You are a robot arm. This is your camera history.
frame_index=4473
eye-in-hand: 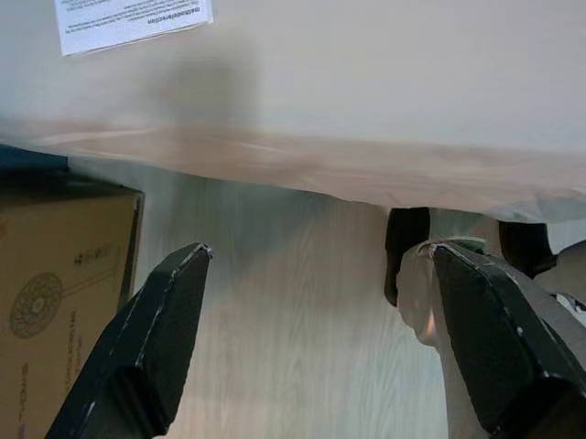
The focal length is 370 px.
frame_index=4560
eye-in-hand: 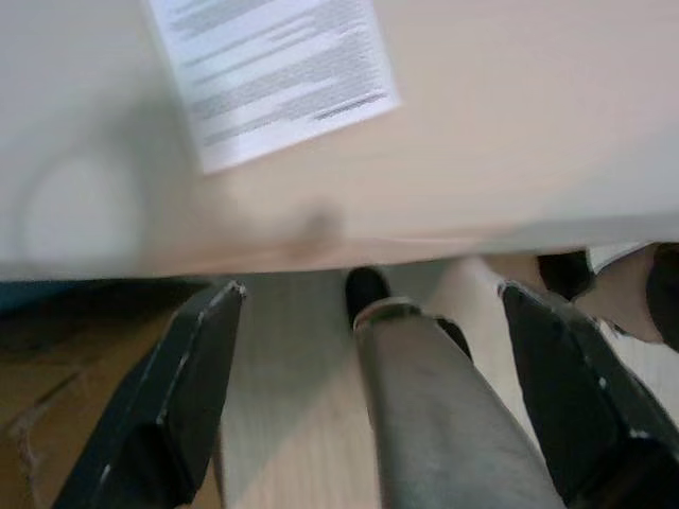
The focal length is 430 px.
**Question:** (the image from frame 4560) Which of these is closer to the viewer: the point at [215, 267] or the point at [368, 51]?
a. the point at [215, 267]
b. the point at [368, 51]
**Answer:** b

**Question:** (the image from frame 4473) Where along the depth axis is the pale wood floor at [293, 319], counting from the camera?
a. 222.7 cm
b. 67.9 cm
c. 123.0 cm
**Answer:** b

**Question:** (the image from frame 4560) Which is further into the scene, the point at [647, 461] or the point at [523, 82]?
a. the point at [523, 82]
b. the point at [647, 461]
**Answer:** a

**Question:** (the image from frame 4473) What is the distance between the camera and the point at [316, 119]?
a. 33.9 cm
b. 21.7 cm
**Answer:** b

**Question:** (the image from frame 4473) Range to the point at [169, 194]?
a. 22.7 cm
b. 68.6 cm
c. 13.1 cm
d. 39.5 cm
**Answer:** b

